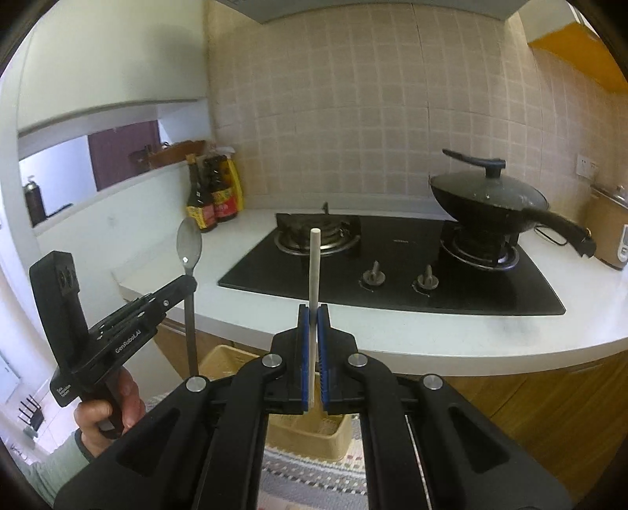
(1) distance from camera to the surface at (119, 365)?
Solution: 11.1 centimeters, roughly.
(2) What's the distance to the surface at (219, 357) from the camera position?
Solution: About 28.2 centimeters from the camera.
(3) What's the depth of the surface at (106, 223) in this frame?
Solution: That's 47.1 centimeters.
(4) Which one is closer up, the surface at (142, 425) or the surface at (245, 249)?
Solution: Should be the surface at (142, 425).
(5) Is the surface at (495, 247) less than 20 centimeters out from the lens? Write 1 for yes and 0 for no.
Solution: 0
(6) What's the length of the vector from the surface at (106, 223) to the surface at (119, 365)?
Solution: Looks like 58.0 centimeters.
